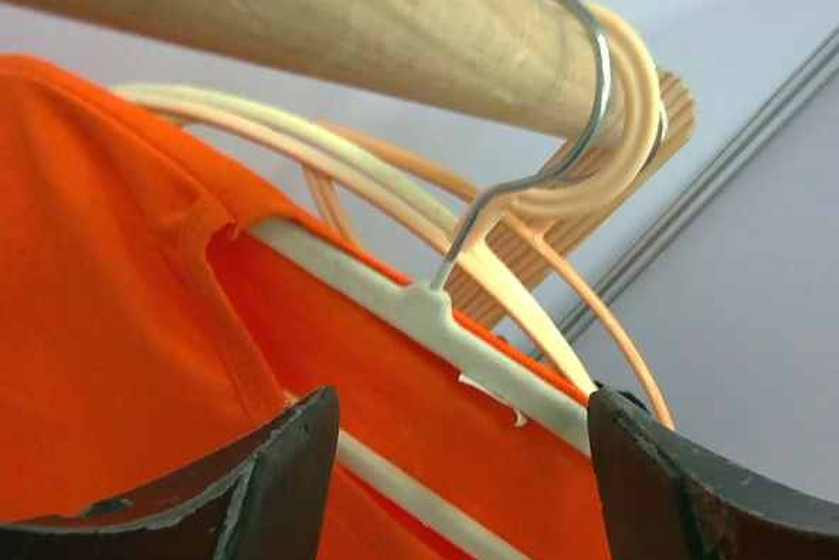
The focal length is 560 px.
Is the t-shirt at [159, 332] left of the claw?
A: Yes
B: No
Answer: A
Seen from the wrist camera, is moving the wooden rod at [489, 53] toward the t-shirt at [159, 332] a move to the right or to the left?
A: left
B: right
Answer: A
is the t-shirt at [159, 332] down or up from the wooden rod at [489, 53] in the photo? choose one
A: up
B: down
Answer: B
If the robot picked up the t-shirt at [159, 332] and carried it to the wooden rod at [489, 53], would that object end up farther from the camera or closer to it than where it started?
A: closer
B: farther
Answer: A
